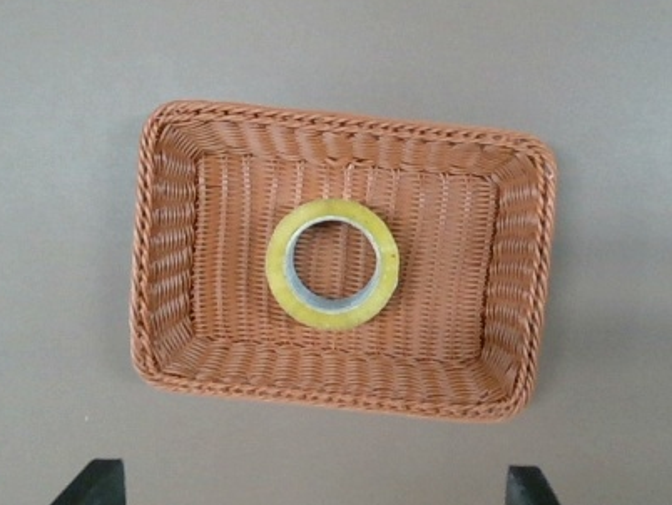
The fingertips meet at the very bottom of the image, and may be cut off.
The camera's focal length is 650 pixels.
Question: Which way is the brown basket at <159, 249> from the fingertips, left or right, and how far?
[1] right by 16.1 cm [2] left by 16.1 cm
Answer: 2

Question: How far forward of the tool tip is the brown basket at <159, 249>, along the tool axis?
[1] 13.6 cm [2] 23.2 cm [3] 7.9 cm [4] 39.8 cm
Answer: 4

